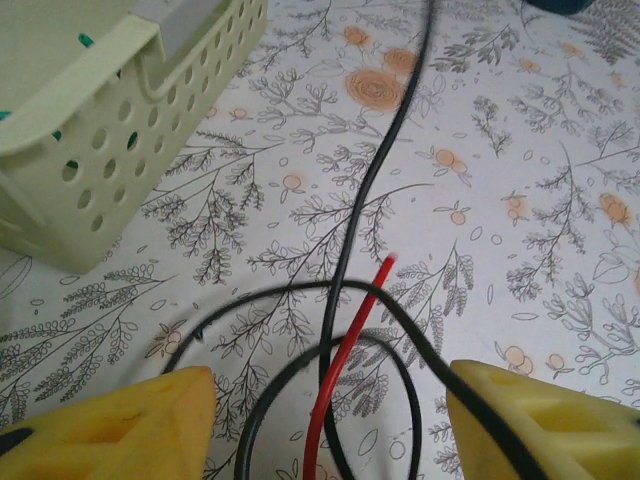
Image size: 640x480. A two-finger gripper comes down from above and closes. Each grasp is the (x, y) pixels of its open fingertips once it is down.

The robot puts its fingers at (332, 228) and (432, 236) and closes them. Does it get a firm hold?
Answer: No

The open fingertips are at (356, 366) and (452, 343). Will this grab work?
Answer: Yes

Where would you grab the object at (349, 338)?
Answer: [[373, 328], [444, 344]]

